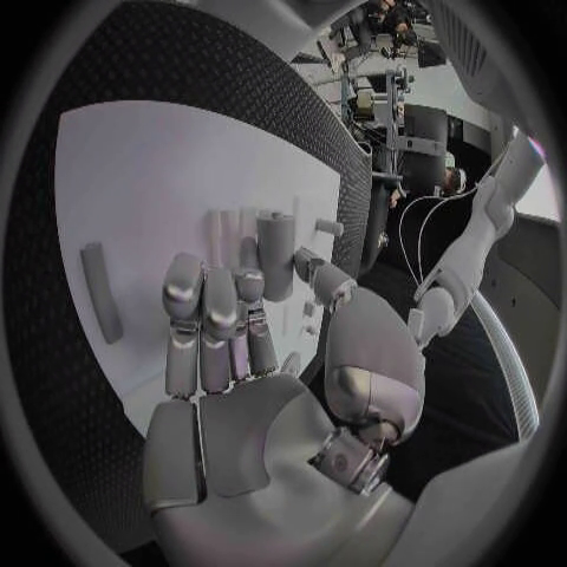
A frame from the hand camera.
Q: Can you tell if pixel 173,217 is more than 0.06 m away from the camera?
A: Yes
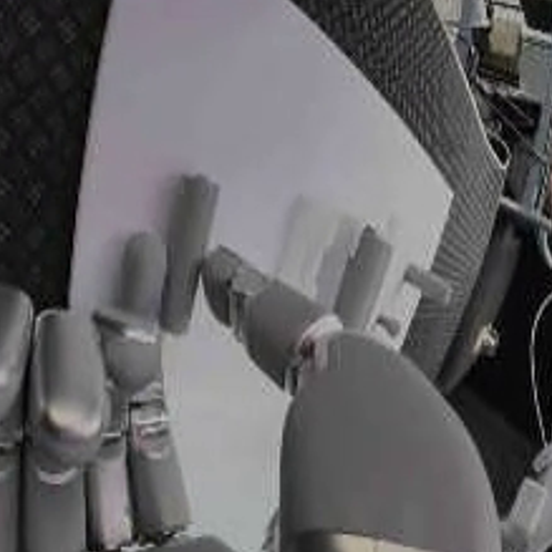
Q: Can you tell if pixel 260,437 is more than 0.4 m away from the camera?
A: No
